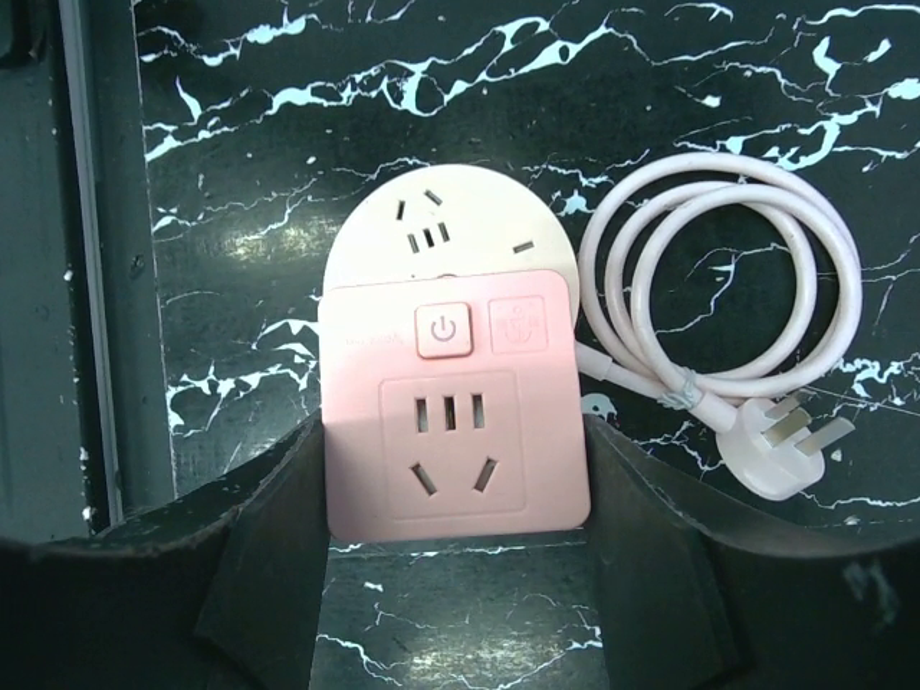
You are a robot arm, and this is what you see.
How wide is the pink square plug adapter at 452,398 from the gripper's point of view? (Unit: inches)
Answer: I'd estimate 2.3 in.
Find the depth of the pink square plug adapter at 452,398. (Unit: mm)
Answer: The depth is 128 mm.
